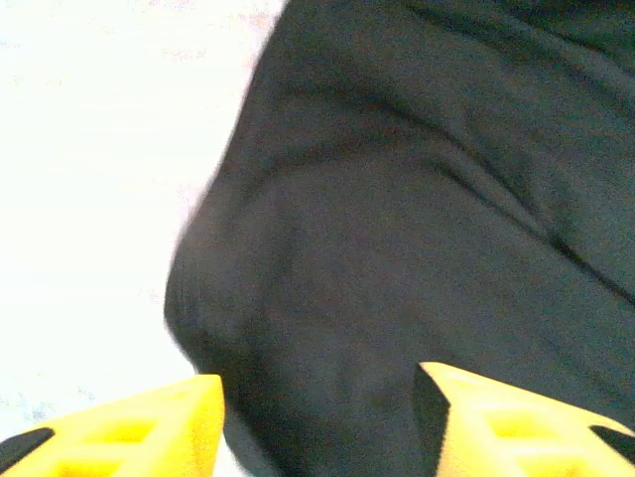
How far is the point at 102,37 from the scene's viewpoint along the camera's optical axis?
0.17 m

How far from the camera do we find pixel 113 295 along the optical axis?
0.604ft

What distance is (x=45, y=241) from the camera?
0.18 metres

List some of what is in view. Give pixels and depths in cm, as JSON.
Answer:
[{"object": "black cloth", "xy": [397, 220], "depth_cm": 17.5}]

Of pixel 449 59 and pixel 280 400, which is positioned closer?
pixel 449 59

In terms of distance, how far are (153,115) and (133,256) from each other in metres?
0.07

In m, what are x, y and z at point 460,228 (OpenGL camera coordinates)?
(0.066, 0.005, -0.175)

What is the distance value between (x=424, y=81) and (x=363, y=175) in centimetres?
4.7

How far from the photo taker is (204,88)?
0.557 ft

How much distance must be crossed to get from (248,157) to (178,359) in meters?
0.10

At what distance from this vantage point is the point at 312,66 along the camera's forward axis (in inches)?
6.58

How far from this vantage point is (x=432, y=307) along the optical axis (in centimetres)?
18.0

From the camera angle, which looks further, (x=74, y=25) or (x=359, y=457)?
(x=359, y=457)

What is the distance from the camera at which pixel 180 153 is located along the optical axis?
174mm

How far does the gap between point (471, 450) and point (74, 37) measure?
0.21 metres

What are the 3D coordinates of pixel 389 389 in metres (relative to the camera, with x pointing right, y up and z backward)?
(0.037, -0.071, -0.186)

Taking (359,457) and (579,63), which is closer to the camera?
(579,63)

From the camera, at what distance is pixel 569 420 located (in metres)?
0.06
